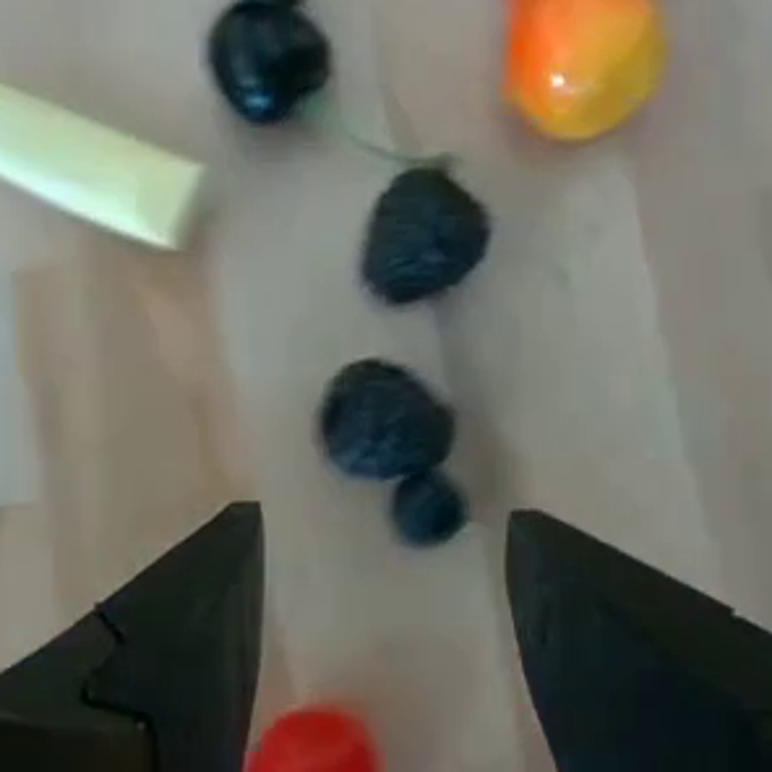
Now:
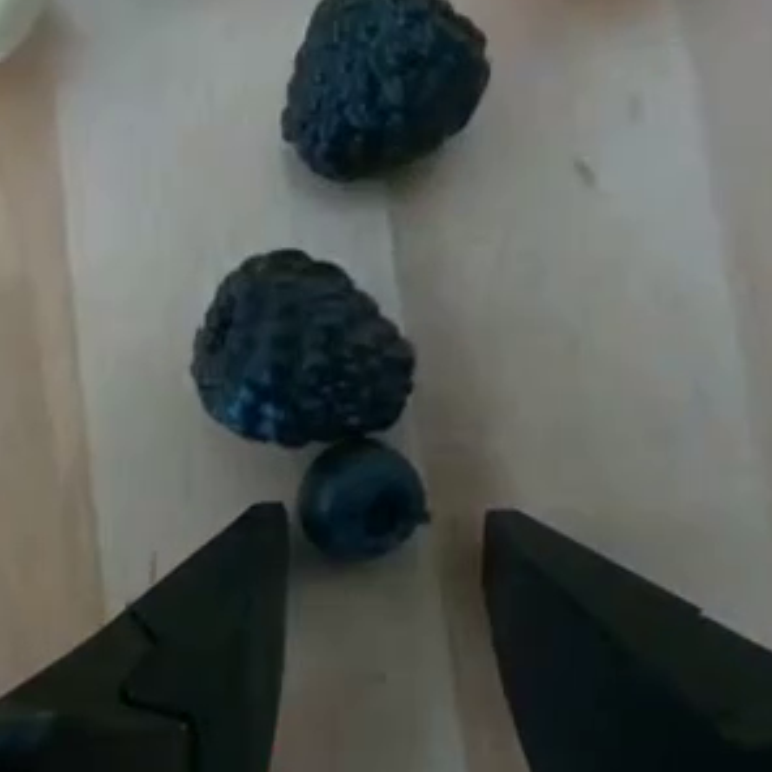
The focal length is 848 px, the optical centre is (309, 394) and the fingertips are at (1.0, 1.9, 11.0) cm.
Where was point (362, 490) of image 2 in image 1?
[428, 504]
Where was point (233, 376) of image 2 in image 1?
[345, 443]
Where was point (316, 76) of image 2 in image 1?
[382, 246]
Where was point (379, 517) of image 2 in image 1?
[440, 520]
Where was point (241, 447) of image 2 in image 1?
[349, 479]
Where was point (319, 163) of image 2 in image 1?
[384, 296]
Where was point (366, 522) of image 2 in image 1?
[432, 524]
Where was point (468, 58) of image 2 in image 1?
[480, 230]
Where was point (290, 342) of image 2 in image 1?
[378, 420]
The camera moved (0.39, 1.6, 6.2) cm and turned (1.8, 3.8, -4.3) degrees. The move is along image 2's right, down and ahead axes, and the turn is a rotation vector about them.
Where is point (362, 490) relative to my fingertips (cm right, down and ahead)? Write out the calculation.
Same point in image 1: (428, 504)
Lens distortion: small
Corrected for the turn = (428, 504) rotated by (-1.8, -3.8, 4.3) degrees = (362, 537)
Parallax in y = 537 - 490 = 47 px
Pixels from centre = 537 - 394 = 143 px
Depth = (focal length · move down - pixels from centre · move ahead) / parallax = (848 · 1.6 - 143 · 6.2) / 47 = (1356.8 - 886.6) / 47 = 470.2 / 47 = 10.0 cm
Right of the camera = (x - centre x) · depth / focal length = (362 - 309) · 10.0 / 848 = 0.6 cm
Down from the camera = (y - centre y) · depth / focal length = (490 - 394) · 10.0 / 848 = 1.1 cm
Offset = (right, down, depth) - fingertips = (0.6, 1.1, 10.0) - (1.0, 1.9, 11.0) = (-0.4, -0.8, -1.0) cm
Between the fingers? maybe
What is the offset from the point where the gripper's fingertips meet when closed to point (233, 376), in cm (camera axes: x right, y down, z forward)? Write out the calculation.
Same point in image 1: (345, 443)
Lens distortion: small
Corrected for the turn = (345, 443) rotated by (-1.8, -3.8, 4.3) degrees = (284, 470)
Parallax in y = 470 - 376 = 94 px
Pixels from centre = 470 - 394 = 76 px
Depth = (focal length · move down - pixels from centre · move ahead) / parallax = (848 · 1.6 - 76 · 6.2) / 94 = (1356.8 - 471.2) / 94 = 885.6 / 94 = 9.4 cm
Right of the camera = (x - centre x) · depth / focal length = (233 - 309) · 9.4 / 848 = -0.8 cm
Down from the camera = (y - centre y) · depth / focal length = (376 - 394) · 9.4 / 848 = -0.2 cm
Offset = (right, down, depth) - fingertips = (-0.8, -0.2, 9.4) - (1.0, 1.9, 11.0) = (-1.8, -2.1, -1.6) cm
Between the fingers? no
